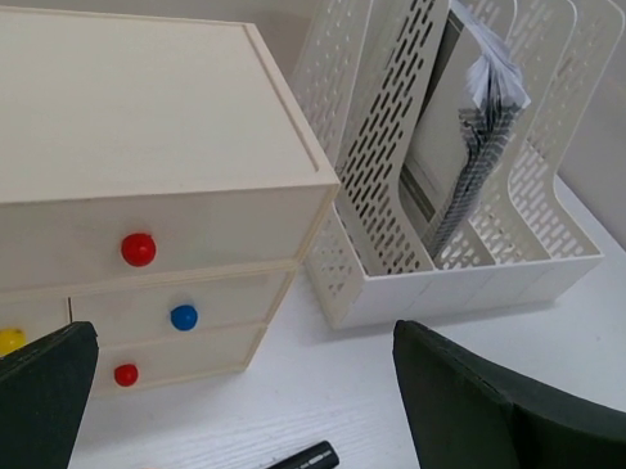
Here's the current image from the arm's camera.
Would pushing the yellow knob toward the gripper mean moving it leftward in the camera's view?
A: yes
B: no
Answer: B
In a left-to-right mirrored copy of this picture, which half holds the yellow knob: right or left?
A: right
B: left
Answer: A
